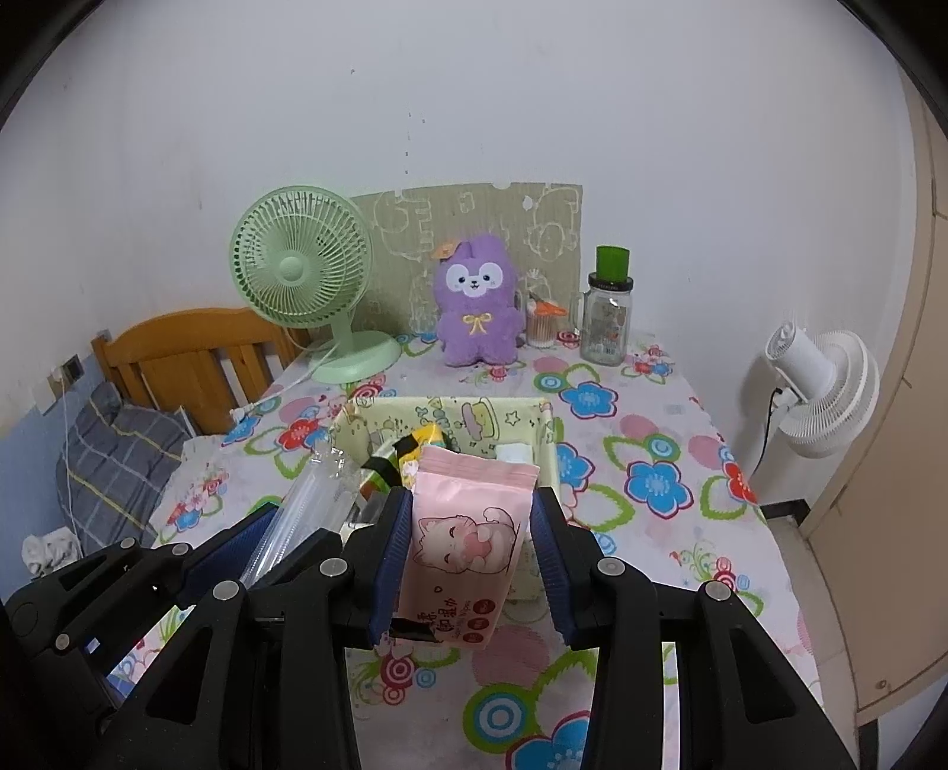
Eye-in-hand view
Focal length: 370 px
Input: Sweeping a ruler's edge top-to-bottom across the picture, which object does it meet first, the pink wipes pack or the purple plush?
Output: The purple plush.
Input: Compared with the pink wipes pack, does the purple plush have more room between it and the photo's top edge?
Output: No.
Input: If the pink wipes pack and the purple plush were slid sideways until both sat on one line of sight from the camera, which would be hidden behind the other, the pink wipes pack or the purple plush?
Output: The purple plush.
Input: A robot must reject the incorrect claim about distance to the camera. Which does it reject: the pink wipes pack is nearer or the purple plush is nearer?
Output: The purple plush is nearer.
